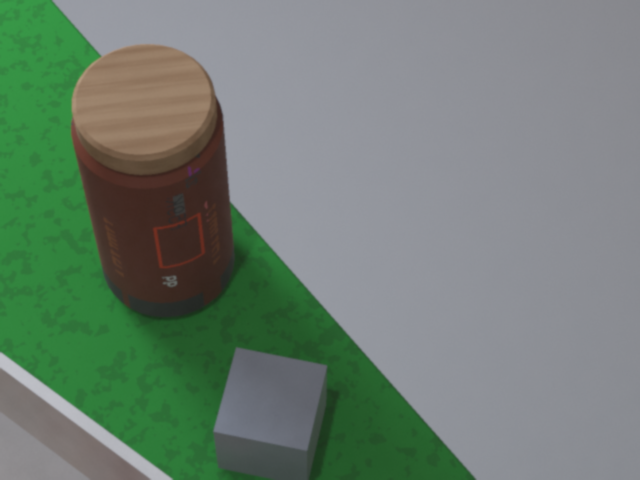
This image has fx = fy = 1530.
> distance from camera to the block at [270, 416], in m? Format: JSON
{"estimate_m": 0.71}
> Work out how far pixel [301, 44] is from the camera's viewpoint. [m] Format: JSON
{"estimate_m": 1.75}
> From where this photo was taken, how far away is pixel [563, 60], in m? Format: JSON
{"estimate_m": 1.74}
